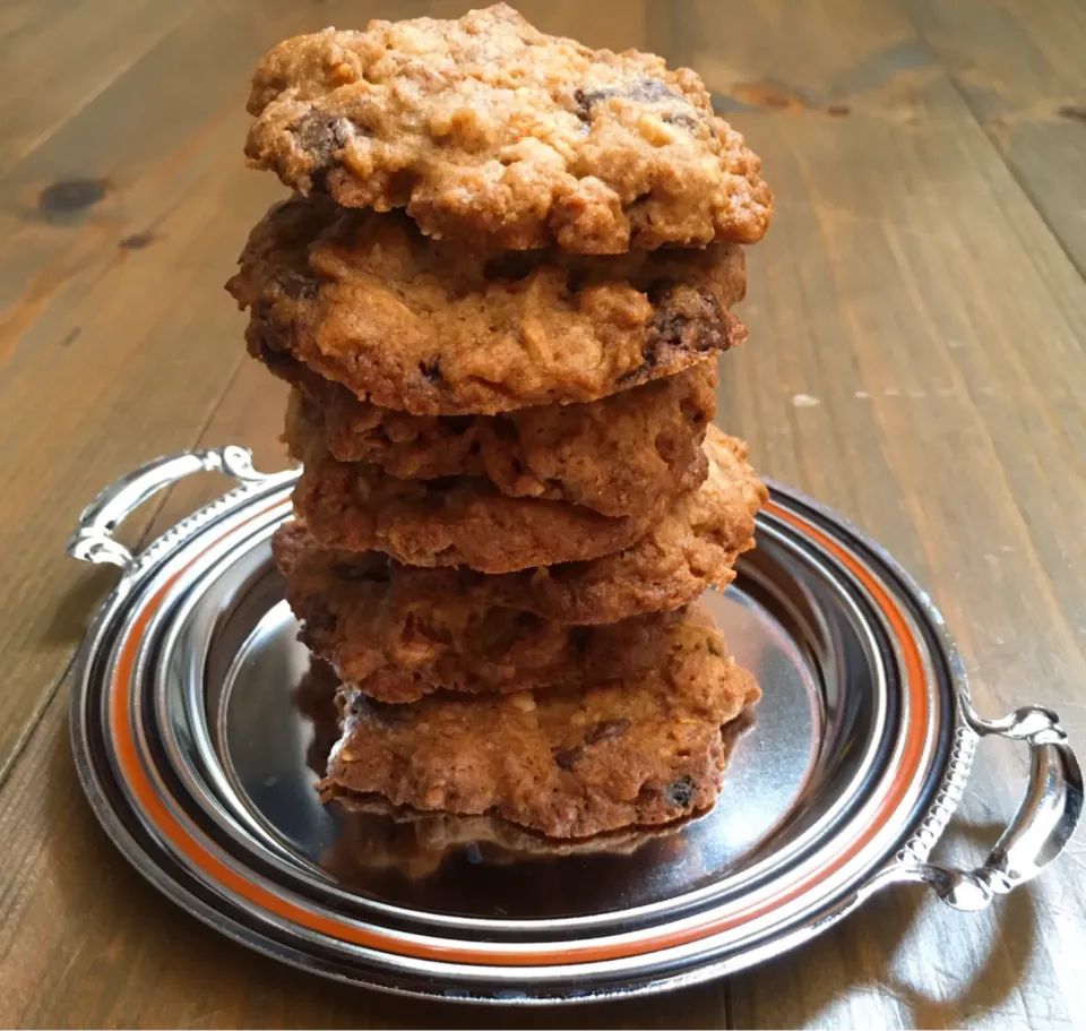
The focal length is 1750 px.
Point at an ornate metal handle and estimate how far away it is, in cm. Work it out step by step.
Position in the image: (139, 492)
Edges: (67, 549), (243, 447)
Size in pixels = √((243 − 67)² + (549 − 447)²) = 203 px
Physical size ≈ 4.6 cm
Depth = focal length × physical size ÷ size in pixels = 1750 × 4.6 ÷ 203 = 39.7 cm
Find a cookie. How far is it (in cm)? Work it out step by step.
Position in the image: (475, 312)
Edges: (226, 285), (742, 331)
Size in pixels = √((742 − 226)² + (331 − 285)²) = 518 px
Physical size ≈ 8.0 cm
Depth = focal length × physical size ÷ size in pixels = 1750 × 8.0 ÷ 518 = 27.0 cm
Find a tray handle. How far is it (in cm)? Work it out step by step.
Position in the image: (1031, 817)
Edges: (972, 910), (1058, 718)
Size in pixels = √((1058 − 972)² + (910 − 718)²) = 210 px
Physical size ≈ 3.7 cm
Depth = focal length × physical size ÷ size in pixels = 1750 × 3.7 ÷ 210 = 30.8 cm
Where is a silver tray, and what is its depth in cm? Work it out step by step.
Position in the image: (524, 895)
Edges: (76, 746), (1080, 807)
Size in pixels = √((1080 − 76)² + (807 − 746)²) = 1006 px
Physical size ≈ 18.2 cm
Depth = focal length × physical size ÷ size in pixels = 1750 × 18.2 ÷ 1006 = 31.7 cm
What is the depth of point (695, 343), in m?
0.271
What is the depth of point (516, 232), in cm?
26.2
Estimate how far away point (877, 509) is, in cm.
42.8
